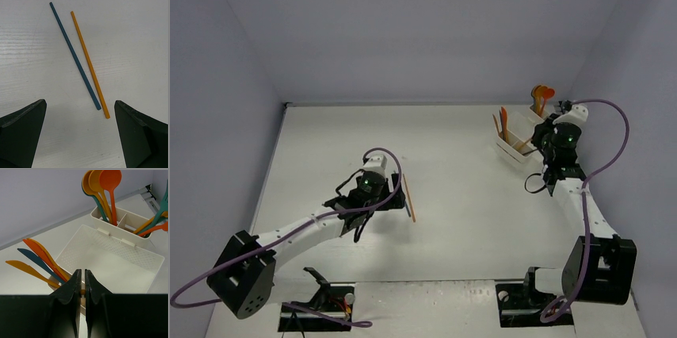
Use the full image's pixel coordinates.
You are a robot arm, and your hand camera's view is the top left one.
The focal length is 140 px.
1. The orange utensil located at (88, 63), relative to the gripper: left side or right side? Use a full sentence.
Compared with the jaws, the orange utensil located at (88, 63) is off to the right.
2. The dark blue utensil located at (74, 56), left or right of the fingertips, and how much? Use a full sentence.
Lining my fingers up with the dark blue utensil located at (74, 56) takes a sideways move of 1.2 centimetres to the left.
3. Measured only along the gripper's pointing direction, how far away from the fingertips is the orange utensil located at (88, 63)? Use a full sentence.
The gripper's remaining advance to be level with the orange utensil located at (88, 63) is 9.4 centimetres.
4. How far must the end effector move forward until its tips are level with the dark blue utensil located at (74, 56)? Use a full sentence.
In the gripper's forward direction, the gap from the tips to the dark blue utensil located at (74, 56) measures 9.7 centimetres.
